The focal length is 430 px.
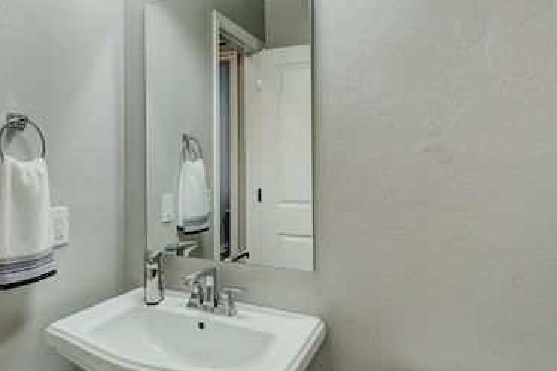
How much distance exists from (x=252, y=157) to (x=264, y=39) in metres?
0.36

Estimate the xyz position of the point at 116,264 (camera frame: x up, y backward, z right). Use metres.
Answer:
(-0.28, -1.49, -0.58)

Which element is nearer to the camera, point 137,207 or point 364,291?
point 364,291

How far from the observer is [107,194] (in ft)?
4.75

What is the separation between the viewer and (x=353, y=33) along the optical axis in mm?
1229

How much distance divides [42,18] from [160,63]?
0.42 m

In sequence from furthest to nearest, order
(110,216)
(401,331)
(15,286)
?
(110,216)
(401,331)
(15,286)

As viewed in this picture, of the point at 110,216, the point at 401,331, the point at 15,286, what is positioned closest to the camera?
the point at 15,286

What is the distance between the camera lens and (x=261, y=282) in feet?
4.46

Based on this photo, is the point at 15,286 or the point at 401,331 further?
the point at 401,331

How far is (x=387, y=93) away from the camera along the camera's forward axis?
1.21 metres

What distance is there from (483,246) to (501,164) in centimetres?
20

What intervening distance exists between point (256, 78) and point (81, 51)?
1.89 feet

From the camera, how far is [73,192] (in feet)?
4.25

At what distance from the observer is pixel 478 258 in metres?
1.16

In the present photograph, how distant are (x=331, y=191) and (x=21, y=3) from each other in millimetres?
1020

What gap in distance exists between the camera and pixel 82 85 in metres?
1.32

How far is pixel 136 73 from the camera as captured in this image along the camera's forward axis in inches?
58.8

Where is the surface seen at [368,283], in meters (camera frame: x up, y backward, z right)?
(-0.26, -1.25, 0.23)

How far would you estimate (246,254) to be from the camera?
1391 millimetres

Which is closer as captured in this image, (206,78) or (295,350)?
(295,350)

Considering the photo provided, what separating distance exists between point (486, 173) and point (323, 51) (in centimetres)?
52

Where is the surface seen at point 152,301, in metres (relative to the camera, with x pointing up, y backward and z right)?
(-0.37, -1.34, -0.40)
